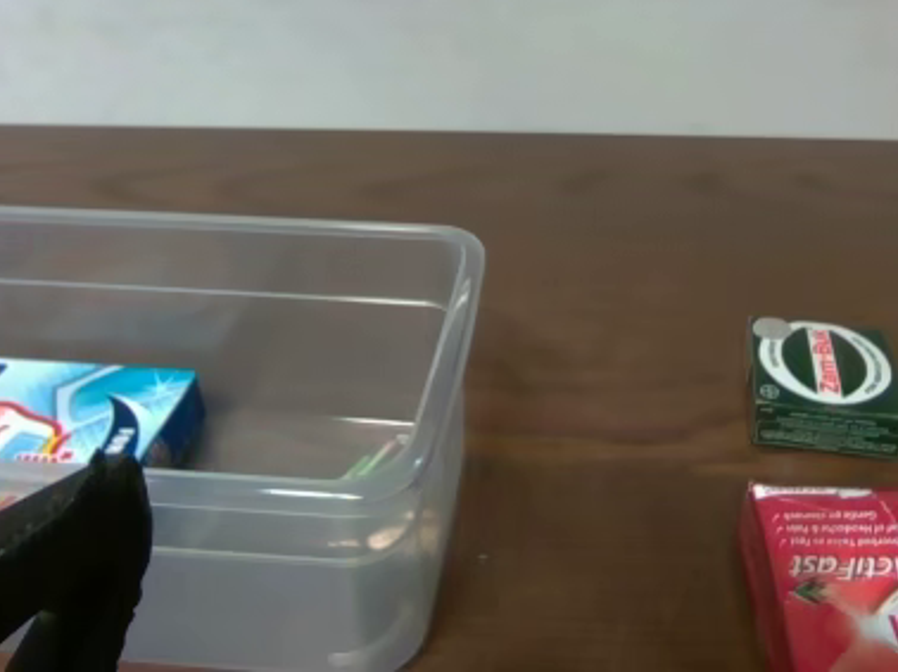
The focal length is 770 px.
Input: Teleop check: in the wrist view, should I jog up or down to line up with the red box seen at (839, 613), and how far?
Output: Down by 12.1 cm.
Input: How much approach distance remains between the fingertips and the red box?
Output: Approximately 8.8 cm.
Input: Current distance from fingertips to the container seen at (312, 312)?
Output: Approximately 23.4 cm.
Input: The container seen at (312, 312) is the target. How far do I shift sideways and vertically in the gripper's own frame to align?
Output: Left by 8.9 cm and down by 8.4 cm.
